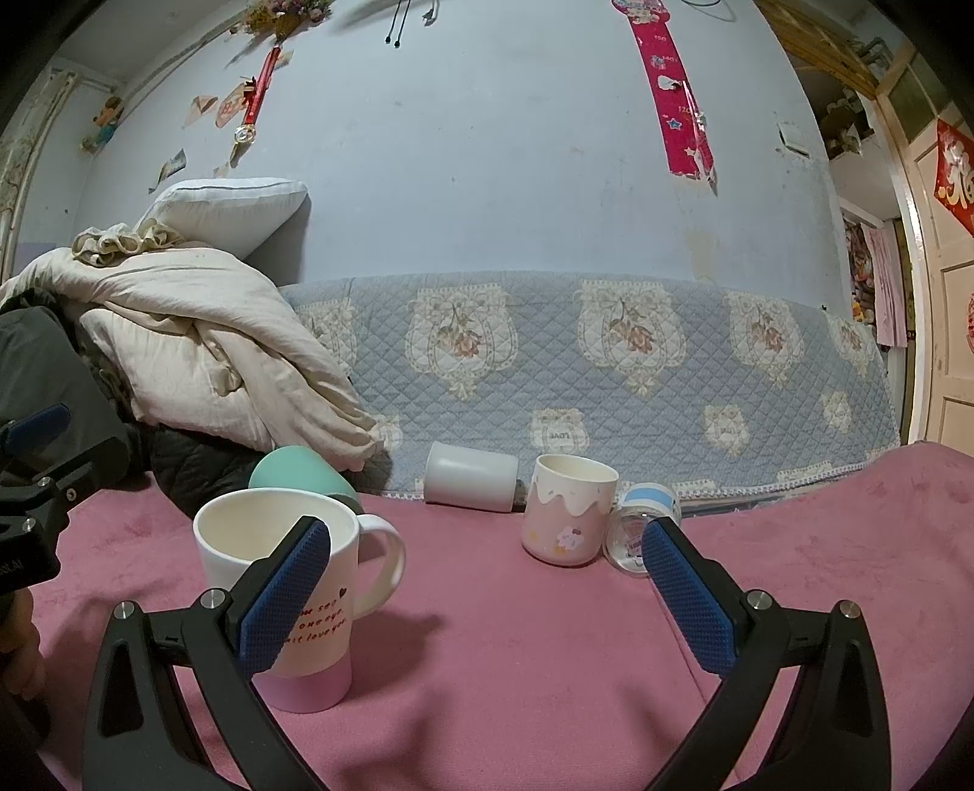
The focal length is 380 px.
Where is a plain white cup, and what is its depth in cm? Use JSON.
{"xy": [472, 476], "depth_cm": 44.0}
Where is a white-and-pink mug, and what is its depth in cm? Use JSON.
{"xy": [330, 589], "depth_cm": 12.9}
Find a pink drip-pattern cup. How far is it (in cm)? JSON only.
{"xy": [570, 508], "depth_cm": 31.6}
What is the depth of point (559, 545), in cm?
32.1
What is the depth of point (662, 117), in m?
0.594
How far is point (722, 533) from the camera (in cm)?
36.3
